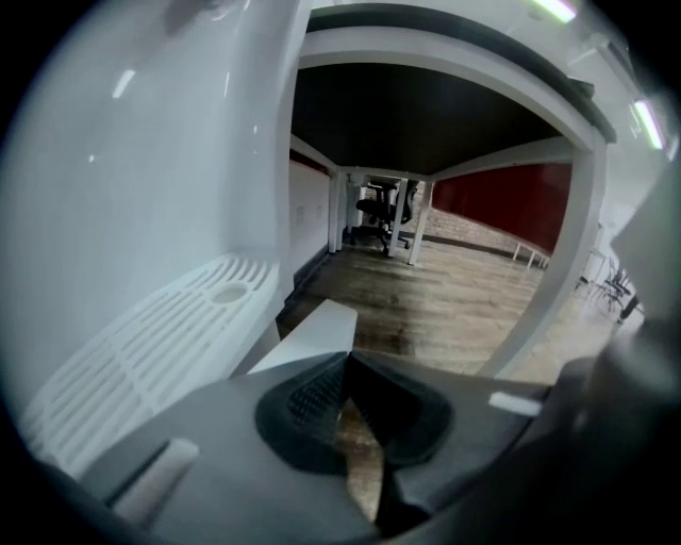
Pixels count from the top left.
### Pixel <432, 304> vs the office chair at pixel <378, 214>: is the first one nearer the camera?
yep

